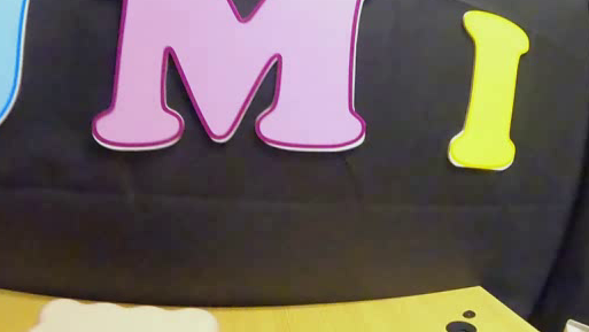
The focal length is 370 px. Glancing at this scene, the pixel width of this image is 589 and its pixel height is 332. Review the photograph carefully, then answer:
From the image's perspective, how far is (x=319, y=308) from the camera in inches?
24.24

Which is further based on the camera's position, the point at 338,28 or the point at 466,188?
the point at 466,188

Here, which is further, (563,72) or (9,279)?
(563,72)

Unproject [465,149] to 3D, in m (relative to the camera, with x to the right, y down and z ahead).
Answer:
(0.279, -0.034, 0.565)

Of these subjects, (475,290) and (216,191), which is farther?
(475,290)

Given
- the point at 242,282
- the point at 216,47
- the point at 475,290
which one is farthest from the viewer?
the point at 475,290

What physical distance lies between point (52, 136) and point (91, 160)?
0.068 m

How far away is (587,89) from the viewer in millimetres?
635

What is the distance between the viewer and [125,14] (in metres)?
0.395

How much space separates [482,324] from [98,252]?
2.185 ft

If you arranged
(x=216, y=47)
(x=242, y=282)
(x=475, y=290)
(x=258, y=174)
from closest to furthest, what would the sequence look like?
(x=216, y=47)
(x=258, y=174)
(x=242, y=282)
(x=475, y=290)

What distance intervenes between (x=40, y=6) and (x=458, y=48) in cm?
61.7

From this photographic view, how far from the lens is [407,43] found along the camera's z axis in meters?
0.504

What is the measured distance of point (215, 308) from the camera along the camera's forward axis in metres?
0.588

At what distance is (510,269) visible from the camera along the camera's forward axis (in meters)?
0.689

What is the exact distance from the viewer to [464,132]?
21.98 inches

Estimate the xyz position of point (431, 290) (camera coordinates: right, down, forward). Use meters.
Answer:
(0.270, 0.276, 0.663)

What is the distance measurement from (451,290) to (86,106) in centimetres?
74.3

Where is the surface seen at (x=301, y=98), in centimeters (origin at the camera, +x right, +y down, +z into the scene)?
(0.8, -10.0, 47.9)

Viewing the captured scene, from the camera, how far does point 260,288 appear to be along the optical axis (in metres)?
0.583

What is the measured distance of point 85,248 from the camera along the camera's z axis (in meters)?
0.489

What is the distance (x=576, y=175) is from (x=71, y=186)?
0.979 m

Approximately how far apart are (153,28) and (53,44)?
13.8 cm
